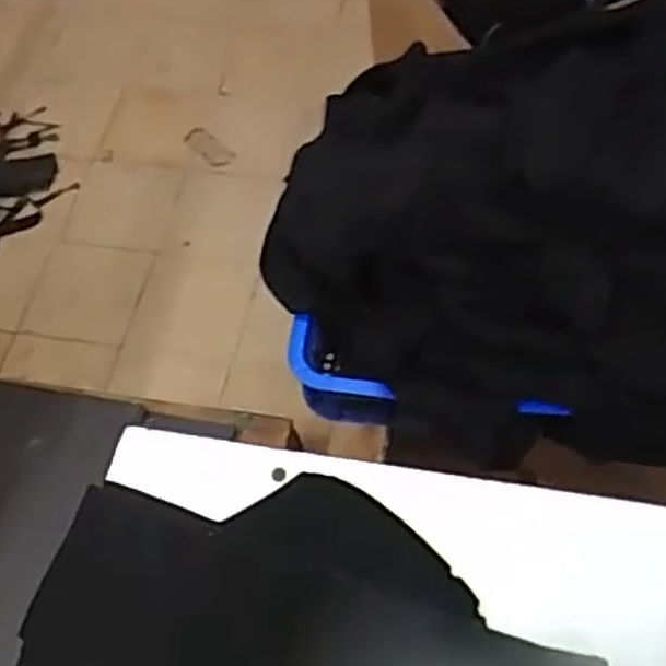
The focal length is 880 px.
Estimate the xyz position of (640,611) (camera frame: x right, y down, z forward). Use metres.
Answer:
(0.185, 0.168, 0.517)

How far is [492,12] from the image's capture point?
141.7 centimetres

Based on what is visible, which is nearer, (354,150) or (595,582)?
(595,582)

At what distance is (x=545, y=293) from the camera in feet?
2.776

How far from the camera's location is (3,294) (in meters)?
1.620

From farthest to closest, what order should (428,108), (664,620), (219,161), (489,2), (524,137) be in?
(219,161) → (489,2) → (428,108) → (524,137) → (664,620)

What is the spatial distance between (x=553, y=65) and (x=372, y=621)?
22.07 inches

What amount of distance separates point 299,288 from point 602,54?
390 millimetres

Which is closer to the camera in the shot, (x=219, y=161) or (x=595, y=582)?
(x=595, y=582)

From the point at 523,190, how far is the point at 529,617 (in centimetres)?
43.2

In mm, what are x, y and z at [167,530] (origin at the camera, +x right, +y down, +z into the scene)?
(-105, 127, 566)

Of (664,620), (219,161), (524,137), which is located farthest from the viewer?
(219,161)

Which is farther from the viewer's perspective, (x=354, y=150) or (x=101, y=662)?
(x=354, y=150)

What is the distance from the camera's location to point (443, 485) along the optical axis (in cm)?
56.9

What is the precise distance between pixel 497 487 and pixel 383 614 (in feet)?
0.357

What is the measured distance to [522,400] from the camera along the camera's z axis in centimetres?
88.7

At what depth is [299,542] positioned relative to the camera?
558mm

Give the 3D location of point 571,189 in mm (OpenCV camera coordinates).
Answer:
(226, -136, 822)

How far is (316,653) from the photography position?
522 mm

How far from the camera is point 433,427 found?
952mm

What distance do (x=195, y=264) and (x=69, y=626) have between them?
1068 mm

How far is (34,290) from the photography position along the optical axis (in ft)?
5.292

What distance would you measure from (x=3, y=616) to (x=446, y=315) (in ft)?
2.424
